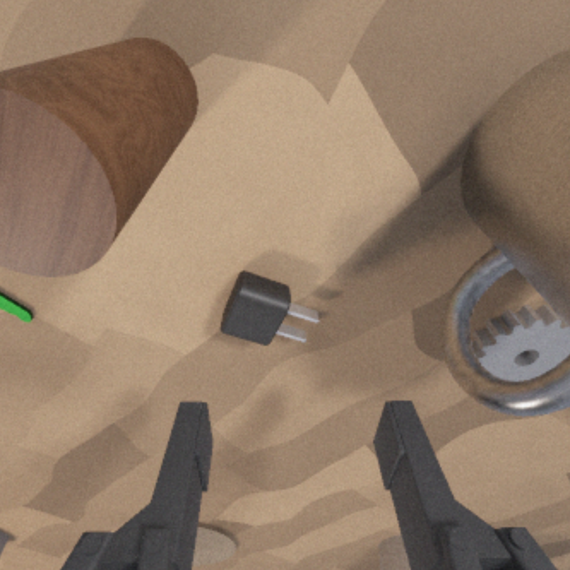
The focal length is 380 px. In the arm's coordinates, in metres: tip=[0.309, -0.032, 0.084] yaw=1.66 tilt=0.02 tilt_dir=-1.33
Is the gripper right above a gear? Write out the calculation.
Gear: pixel (524, 336)
Where the gripper would land: (289, 313)
Offset right in the picture ≈ 0.107 m
Offset up in the picture ≈ -0.003 m
Picture right, in the arm's axes = (cos(yaw), sin(yaw)) = (cos(1.66), sin(1.66)) = (-0.089, 0.996)
Picture up, in the arm's axes = (-sin(yaw), cos(yaw)) = (-0.996, -0.089)
Move = offset right × picture right + offset up × picture up = 0.107 × (-0.089, 0.996) + (-0.003) × (-0.996, -0.089) = (-0.007, 0.107) m
Goal = tip + move = (0.309, -0.032) + (-0.007, 0.107) = (0.302, 0.075) m
Distance to move = √((-0.007)² + 0.107²) = 0.107 m
Lined up (within 0.02 m)? 0.107 ≥ 0.02, so no
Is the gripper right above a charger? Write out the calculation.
Charger: pixel (262, 310)
Where the gripper would land: (289, 313)
Offset right in the picture ≈ -0.013 m
Offset up in the picture ≈ 0.016 m
Picture right, in the arm's axes = (cos(yaw), sin(yaw)) = (cos(1.66), sin(1.66)) = (-0.089, 0.996)
Picture up, in the arm's axes = (-sin(yaw), cos(yaw)) = (-0.996, -0.089)
Move = offset right × picture right + offset up × picture up = -0.013 × (-0.089, 0.996) + 0.016 × (-0.996, -0.089) = (-0.015, -0.014) m
Goal = tip + move = (0.309, -0.032) + (-0.015, -0.014) = (0.294, -0.046) m
Distance to move = √((-0.015)² + (-0.014)²) = 0.021 m
Lined up (within 0.02 m)? 0.021 ≥ 0.02, so no
